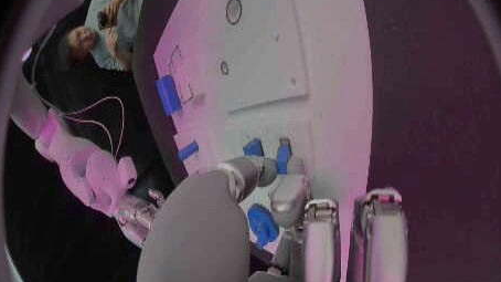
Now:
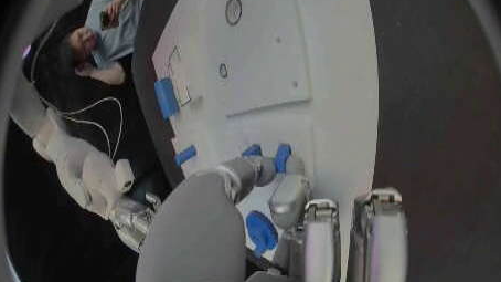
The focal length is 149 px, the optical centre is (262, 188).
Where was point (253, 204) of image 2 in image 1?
[254, 198]
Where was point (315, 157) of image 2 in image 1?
[313, 151]
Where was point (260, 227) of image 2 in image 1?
[262, 219]
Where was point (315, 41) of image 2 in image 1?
[312, 39]
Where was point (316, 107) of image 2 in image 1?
[313, 103]
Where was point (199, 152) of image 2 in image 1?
[201, 147]
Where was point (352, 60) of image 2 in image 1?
[348, 57]
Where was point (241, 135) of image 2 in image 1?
[242, 131]
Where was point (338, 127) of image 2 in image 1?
[335, 122]
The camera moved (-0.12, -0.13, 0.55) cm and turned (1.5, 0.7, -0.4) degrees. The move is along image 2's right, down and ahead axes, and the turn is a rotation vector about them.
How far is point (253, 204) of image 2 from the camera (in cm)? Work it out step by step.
Match in image 1: (254, 198)
Lens distortion: small
Corrected for the turn = (254, 198) rotated by (-1.5, -0.7, 0.4) degrees = (252, 202)
Disparity in y = 202 - 204 = -2 px, too small to triangulate
Depth: about 22.5 cm
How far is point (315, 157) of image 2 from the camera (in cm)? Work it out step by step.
Match in image 1: (313, 151)
Lens distortion: too large to triangulate
Depth: about 12.6 cm
